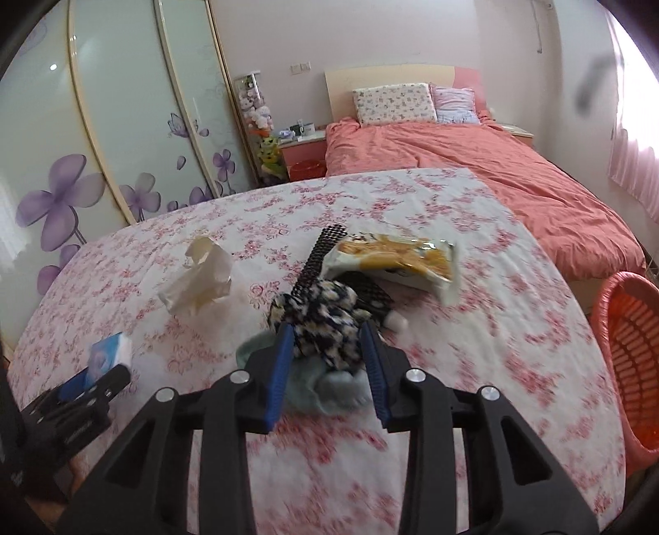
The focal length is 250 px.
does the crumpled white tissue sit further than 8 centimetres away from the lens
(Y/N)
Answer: Y.
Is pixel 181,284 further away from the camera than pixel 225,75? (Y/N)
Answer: N.
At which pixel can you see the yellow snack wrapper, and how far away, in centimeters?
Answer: 396,259, 19.0 centimetres
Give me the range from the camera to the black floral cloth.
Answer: About 14.6 centimetres.
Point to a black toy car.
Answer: I don't see the black toy car anywhere in the frame.
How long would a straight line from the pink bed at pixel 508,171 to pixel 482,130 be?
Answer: About 88.6 centimetres.
